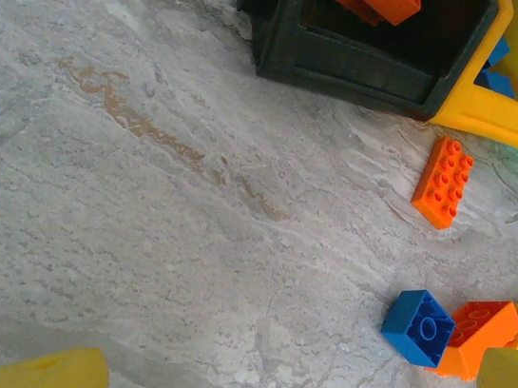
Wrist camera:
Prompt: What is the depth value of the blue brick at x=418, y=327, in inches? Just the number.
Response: 8.2

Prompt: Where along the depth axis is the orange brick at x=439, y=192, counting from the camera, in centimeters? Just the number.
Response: 24.9

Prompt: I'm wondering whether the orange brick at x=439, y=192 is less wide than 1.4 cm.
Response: No

